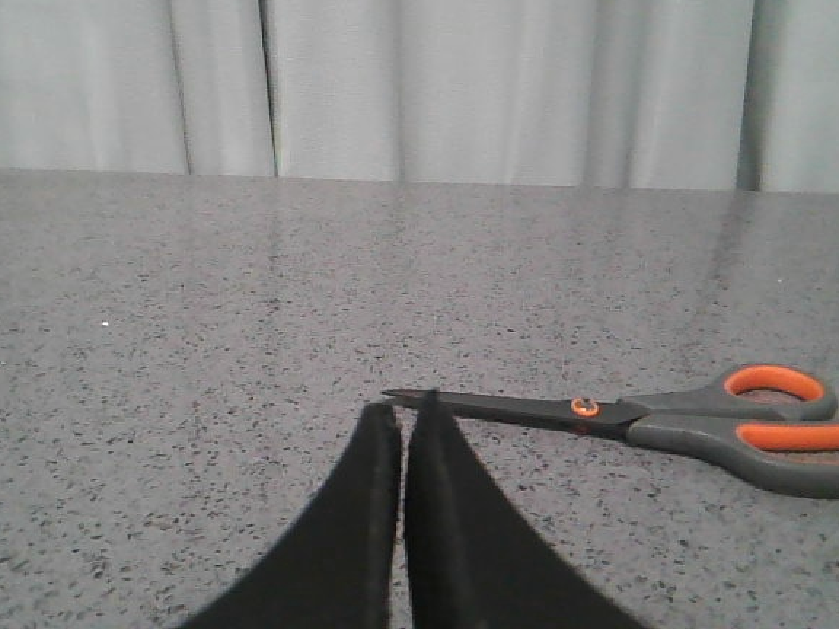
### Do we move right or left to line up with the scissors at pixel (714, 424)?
Right

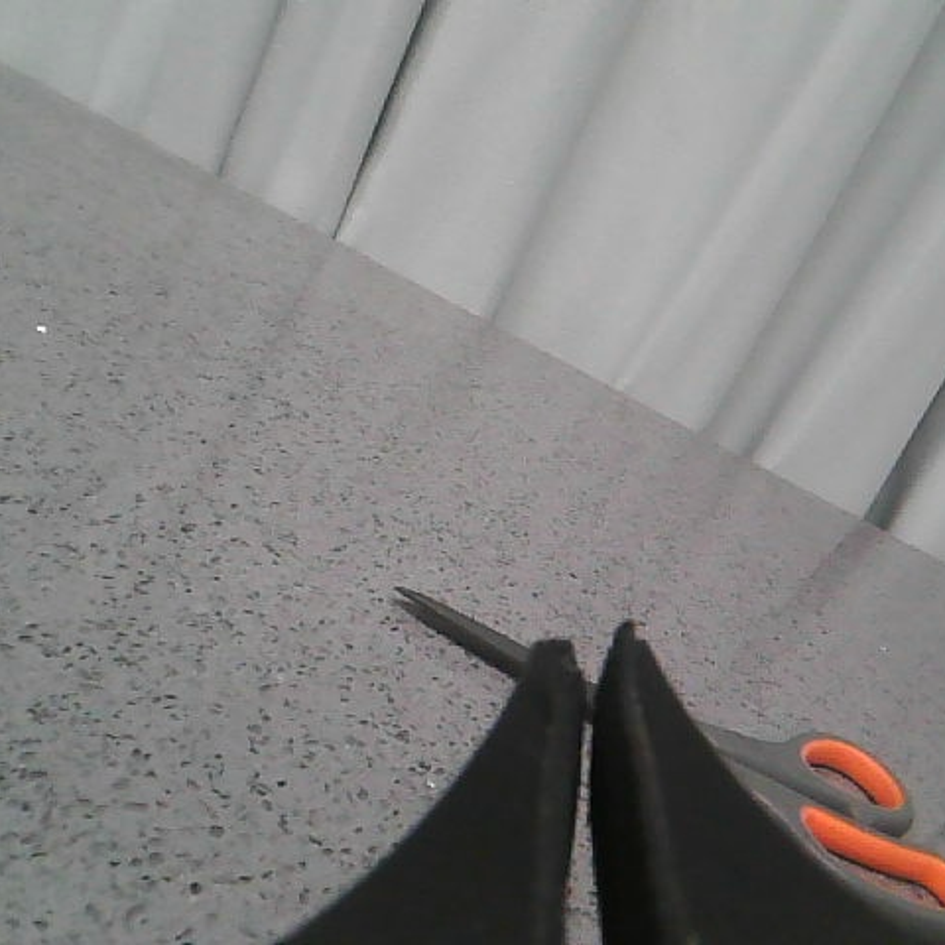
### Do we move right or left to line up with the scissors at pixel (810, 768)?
Right

